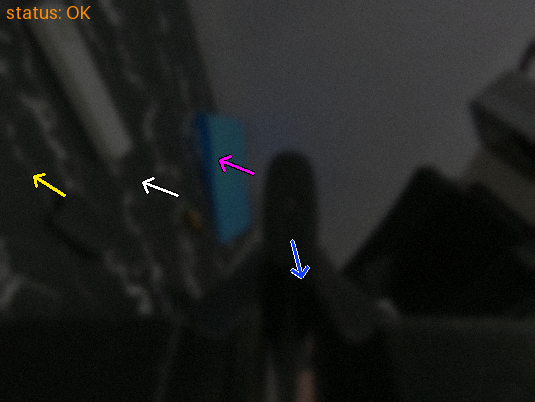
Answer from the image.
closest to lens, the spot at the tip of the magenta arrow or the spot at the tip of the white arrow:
the spot at the tip of the white arrow
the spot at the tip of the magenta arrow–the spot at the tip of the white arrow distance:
8 inches
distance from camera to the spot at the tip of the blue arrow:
4 inches
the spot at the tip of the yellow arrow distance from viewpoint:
13 inches
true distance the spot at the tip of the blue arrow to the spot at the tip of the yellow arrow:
12 inches
